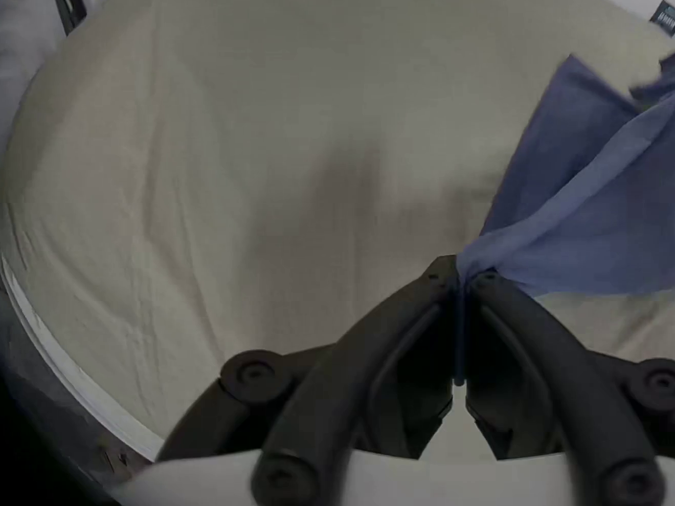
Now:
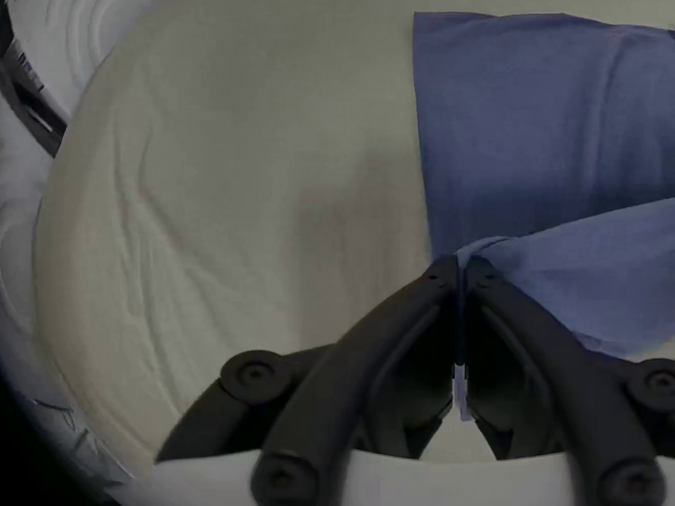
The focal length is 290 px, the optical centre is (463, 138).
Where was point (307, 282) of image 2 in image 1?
[319, 134]
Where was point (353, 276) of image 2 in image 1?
[357, 137]
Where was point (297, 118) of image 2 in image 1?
[335, 37]
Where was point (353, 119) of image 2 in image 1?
[377, 48]
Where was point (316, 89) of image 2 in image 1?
[352, 24]
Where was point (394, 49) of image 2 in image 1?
[414, 17]
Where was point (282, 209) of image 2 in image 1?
[312, 86]
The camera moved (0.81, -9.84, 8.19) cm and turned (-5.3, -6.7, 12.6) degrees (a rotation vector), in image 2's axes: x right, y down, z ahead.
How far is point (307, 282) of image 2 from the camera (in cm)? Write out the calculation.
Match in image 1: (319, 134)
Lens distortion: too large to triangulate
Estimated depth ≈ 16.2 cm
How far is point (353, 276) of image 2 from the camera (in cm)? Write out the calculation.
Match in image 1: (357, 137)
Lens distortion: too large to triangulate
Estimated depth ≈ 16.9 cm
